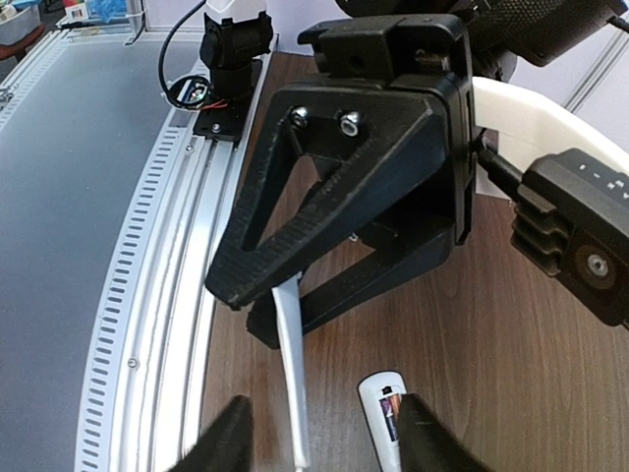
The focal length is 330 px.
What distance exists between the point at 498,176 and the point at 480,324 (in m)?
0.32

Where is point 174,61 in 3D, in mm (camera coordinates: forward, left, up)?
(501, 257, 306)

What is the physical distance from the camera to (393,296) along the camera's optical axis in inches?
14.35

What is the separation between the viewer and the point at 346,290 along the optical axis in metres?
0.11

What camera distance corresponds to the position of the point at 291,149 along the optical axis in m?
0.11

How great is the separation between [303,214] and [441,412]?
326 millimetres

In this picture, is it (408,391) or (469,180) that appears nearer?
(469,180)

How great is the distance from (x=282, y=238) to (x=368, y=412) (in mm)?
273

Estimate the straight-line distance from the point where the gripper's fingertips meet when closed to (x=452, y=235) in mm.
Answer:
77

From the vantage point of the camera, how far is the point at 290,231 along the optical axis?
0.09 m

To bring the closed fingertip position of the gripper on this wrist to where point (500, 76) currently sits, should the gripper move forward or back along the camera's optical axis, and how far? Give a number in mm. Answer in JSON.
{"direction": "forward", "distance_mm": 41}

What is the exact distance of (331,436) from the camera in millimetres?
283

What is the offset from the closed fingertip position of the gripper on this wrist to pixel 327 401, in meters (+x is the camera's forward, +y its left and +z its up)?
(0.207, -0.007, -0.110)

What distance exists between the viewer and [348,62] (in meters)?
0.10

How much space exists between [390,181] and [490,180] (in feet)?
0.16

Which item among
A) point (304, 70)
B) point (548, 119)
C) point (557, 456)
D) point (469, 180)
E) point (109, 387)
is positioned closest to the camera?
point (548, 119)

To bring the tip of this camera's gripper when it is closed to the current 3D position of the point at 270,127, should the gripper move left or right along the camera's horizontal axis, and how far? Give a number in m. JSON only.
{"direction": "left", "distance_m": 0.018}

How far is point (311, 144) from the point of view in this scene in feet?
0.36

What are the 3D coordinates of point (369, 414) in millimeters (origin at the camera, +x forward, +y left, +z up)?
(288, -48, -175)

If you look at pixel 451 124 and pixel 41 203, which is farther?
pixel 41 203

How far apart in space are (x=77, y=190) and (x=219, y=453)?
1.401 feet

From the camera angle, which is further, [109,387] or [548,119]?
[109,387]

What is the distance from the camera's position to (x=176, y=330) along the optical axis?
0.30 m

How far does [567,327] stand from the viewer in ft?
1.25

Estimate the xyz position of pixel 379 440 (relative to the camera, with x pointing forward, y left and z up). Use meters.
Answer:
(0.275, -0.058, -0.198)

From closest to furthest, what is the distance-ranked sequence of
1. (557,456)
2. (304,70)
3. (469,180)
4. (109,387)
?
(469,180) → (109,387) → (557,456) → (304,70)

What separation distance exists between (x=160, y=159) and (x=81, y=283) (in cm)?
18.7
